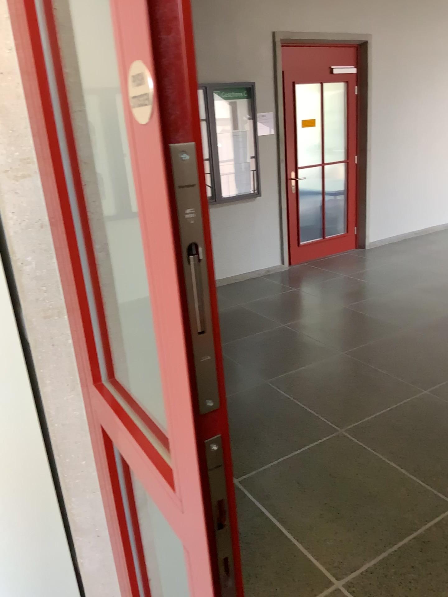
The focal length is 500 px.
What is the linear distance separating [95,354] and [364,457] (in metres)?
1.84

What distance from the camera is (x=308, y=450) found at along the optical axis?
2.53 metres

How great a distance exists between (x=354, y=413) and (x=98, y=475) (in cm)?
195

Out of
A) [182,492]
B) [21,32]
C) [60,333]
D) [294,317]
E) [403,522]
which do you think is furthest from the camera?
[294,317]

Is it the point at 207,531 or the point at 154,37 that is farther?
the point at 207,531

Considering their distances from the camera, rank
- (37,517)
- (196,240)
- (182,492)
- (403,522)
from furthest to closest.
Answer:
(403,522) > (37,517) > (182,492) > (196,240)

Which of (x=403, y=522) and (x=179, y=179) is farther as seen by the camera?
(x=403, y=522)

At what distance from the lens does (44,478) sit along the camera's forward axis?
1334 mm

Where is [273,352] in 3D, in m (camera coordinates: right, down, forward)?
(0.37, 0.44, 3.65)

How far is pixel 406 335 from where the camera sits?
147 inches

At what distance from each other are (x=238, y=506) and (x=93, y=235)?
62.9 inches

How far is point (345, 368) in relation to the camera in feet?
10.9

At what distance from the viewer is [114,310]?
1.14 m

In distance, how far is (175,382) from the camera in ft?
2.00

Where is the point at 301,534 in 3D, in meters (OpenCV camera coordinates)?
(0.32, 0.98, 2.01)

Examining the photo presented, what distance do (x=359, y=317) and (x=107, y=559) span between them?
323 centimetres

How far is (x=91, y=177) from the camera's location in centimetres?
110

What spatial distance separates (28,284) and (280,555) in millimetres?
1475

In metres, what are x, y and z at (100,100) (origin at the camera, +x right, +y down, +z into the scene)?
(-0.28, -0.44, 1.14)

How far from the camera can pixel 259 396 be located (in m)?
3.07

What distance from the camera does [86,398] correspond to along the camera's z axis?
1.03 m

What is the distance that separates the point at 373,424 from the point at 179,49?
2563mm
